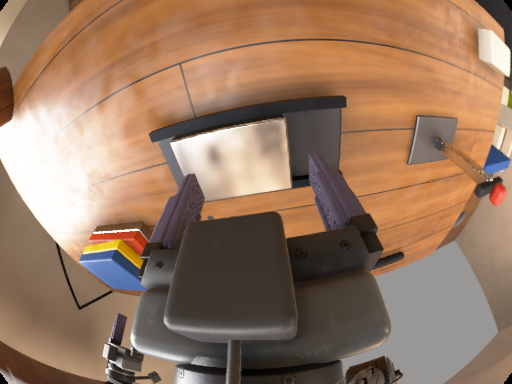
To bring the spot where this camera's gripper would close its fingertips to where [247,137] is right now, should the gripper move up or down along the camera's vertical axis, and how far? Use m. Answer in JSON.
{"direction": "up", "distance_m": 0.040}

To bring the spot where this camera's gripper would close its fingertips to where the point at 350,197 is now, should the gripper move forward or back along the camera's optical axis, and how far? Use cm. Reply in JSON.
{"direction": "back", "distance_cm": 6.1}

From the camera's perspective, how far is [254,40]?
0.507 feet

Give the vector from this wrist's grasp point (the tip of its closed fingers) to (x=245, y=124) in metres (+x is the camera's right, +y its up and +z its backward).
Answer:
(-0.007, 0.051, -0.012)

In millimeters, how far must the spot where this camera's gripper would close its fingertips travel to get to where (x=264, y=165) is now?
44

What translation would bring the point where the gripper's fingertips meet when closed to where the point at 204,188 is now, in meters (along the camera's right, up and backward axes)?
(-0.057, -0.009, -0.055)

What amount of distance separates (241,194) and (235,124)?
8.3cm

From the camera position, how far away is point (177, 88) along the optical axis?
18.3 cm

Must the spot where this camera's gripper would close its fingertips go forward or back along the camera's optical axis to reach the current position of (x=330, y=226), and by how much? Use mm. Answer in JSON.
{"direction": "back", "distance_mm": 46}

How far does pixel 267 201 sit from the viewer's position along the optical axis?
291 millimetres

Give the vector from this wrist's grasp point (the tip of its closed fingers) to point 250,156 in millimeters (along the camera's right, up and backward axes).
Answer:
(-3, 23, -32)

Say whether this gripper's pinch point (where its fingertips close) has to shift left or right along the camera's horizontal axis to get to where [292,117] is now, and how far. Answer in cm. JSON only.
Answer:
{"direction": "right", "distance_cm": 4.2}

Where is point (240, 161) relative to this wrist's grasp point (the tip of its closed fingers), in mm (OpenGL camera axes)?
(-14, 19, -35)

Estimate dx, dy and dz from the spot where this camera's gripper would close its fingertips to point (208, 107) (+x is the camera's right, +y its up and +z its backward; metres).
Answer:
(-0.053, 0.086, -0.043)

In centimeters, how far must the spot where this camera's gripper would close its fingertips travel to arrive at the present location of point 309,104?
9.6

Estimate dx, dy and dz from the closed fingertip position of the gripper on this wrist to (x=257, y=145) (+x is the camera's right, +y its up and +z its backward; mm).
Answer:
(4, 33, -25)

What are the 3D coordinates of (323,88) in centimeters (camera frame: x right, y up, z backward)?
(7.9, 12.1, -18.8)

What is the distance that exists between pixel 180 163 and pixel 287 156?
114mm

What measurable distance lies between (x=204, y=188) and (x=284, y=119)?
117 mm

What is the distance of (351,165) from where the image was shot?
25.4cm
